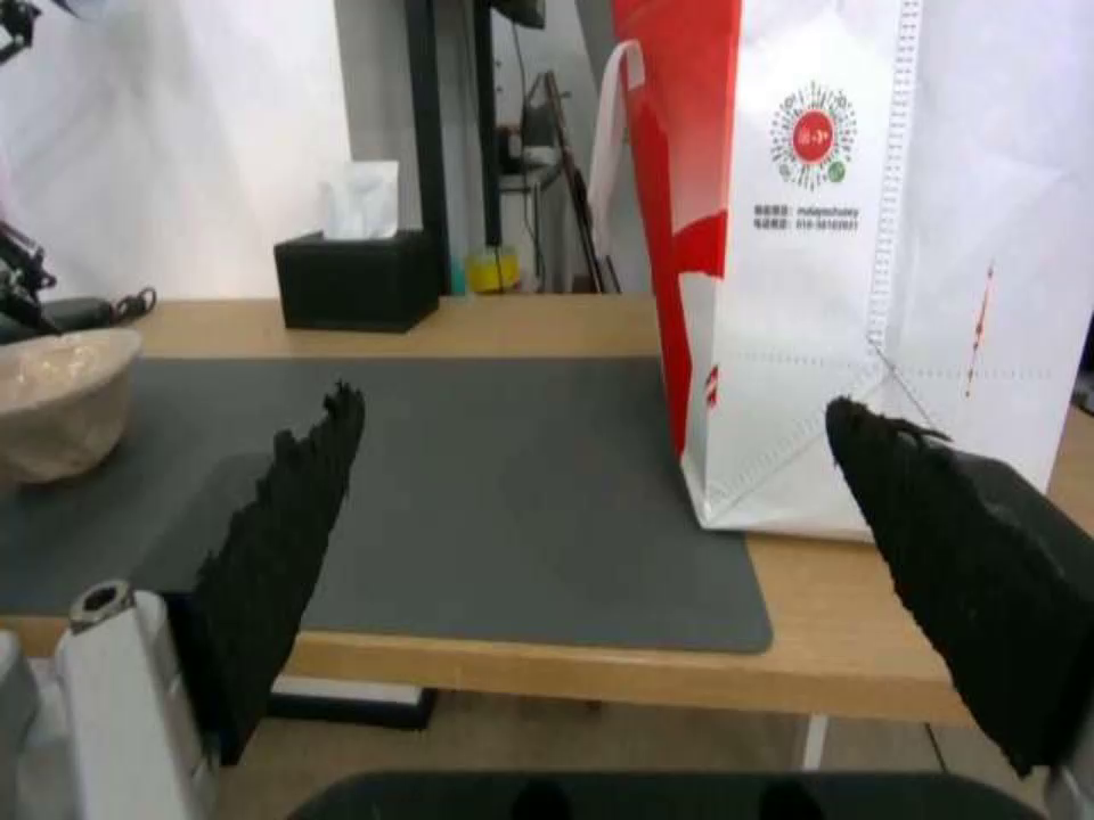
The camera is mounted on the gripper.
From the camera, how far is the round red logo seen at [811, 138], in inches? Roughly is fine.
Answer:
13 inches
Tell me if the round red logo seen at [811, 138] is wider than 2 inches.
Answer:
nope
